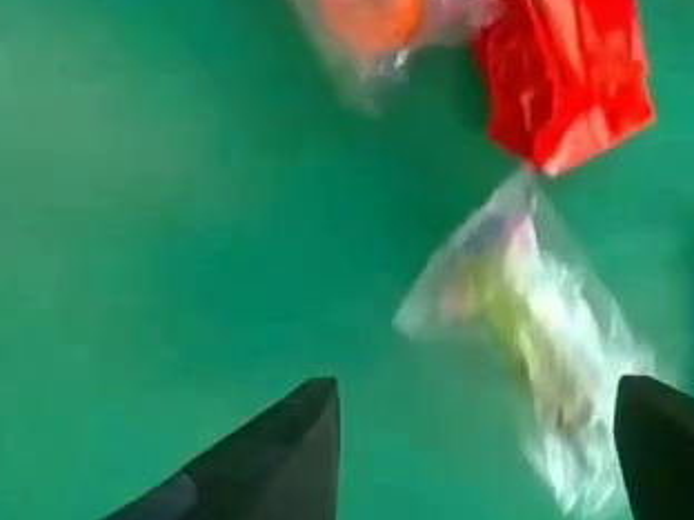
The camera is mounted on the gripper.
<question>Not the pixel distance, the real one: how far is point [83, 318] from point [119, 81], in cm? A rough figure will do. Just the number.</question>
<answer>5</answer>
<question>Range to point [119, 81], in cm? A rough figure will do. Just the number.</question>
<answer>14</answer>
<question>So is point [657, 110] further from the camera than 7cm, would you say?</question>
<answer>Yes.</answer>
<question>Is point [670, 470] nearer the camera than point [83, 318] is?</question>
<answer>Yes.</answer>
